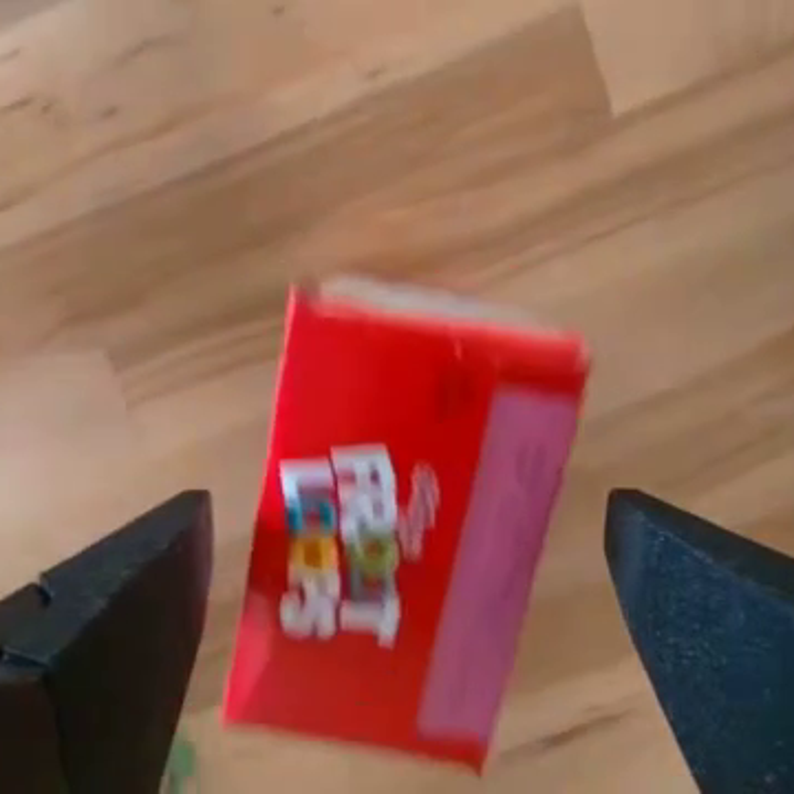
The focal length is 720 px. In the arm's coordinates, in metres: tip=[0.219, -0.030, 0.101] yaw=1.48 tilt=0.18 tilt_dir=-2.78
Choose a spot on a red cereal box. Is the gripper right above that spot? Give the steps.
Red cereal box: at (428, 400)
Where the gripper would land: (419, 504)
Offset right in the picture ≈ 0.000 m
Offset up in the picture ≈ 0.017 m
Picture right, in the arm's axes = (cos(yaw), sin(yaw)) = (cos(1.48), sin(1.48)) = (0.091, 0.996)
Picture up, in the arm's axes = (-sin(yaw), cos(yaw)) = (-0.996, 0.091)
Move = offset right × picture right + offset up × picture up = 0.000 × (0.091, 0.996) + 0.017 × (-0.996, 0.091) = (-0.017, 0.002) m
Target = tip + move = (0.219, -0.030) + (-0.017, 0.002) = (0.202, -0.028) m
Distance to move = √((-0.017)² + 0.002²) = 0.017 m
Lined up (within 0.02 m)? 0.017 < 0.02, so yes
